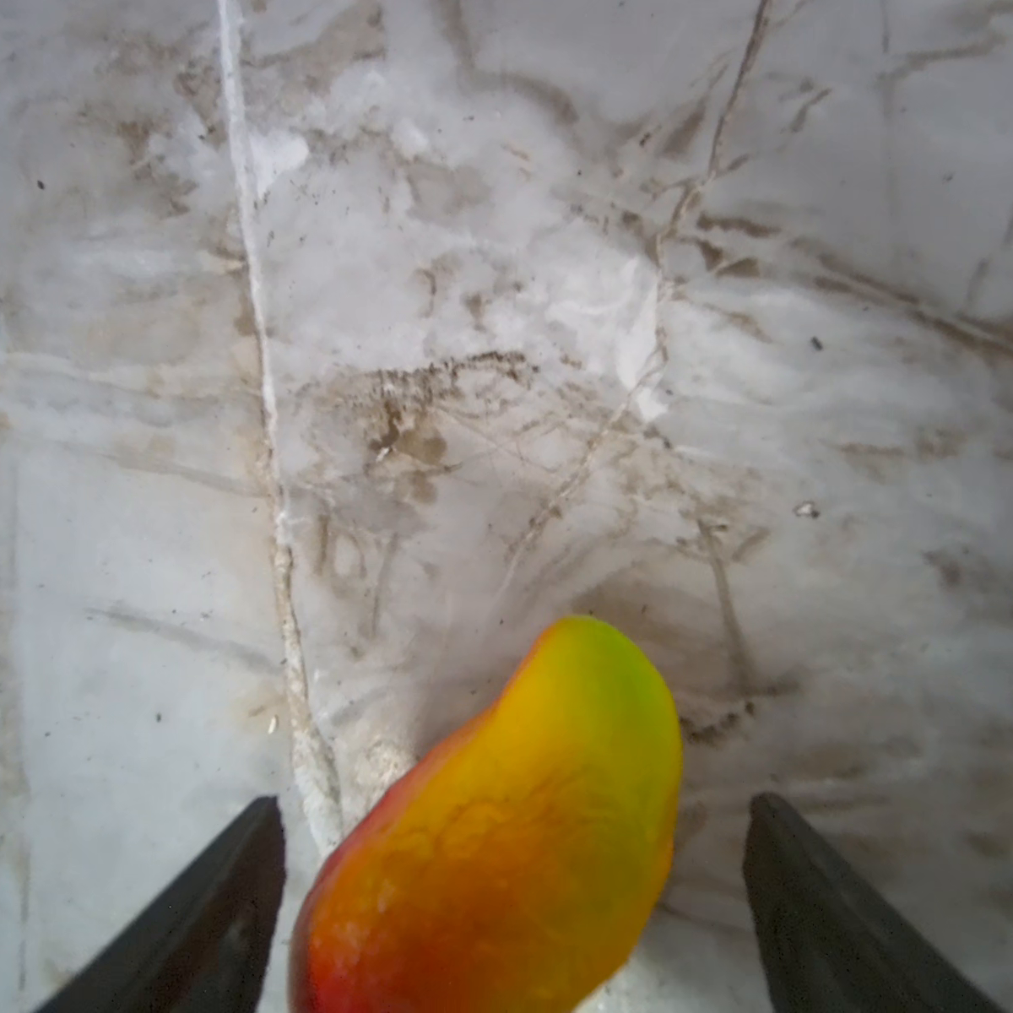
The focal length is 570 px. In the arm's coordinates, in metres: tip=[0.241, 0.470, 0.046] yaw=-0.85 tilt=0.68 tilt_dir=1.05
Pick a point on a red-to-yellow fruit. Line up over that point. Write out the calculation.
Red-to-yellow fruit: pixel (490, 842)
Going straight down, the gripper lands at: (511, 825)
Gap right in the picture ≈ 0.001 m
Gap up in the picture ≈ 0.003 m
Picture right, in the arm's axes = (cos(yaw), sin(yaw)) = (cos(-0.85), sin(-0.85)) = (0.660, -0.751)
Picture up, in the arm's axes = (-sin(yaw), cos(yaw)) = (0.751, 0.660)
Move = gap right × picture right + gap up × picture up = 0.001 × (0.660, -0.751) + 0.003 × (0.751, 0.660) = (0.003, 0.001) m
New position = tip + move = (0.241, 0.470) + (0.003, 0.001) = (0.244, 0.471) m
Distance to move = √(0.003² + 0.001²) = 0.003 m
Lined up to begin with (within 0.02 m)? 0.003 < 0.02, so yes
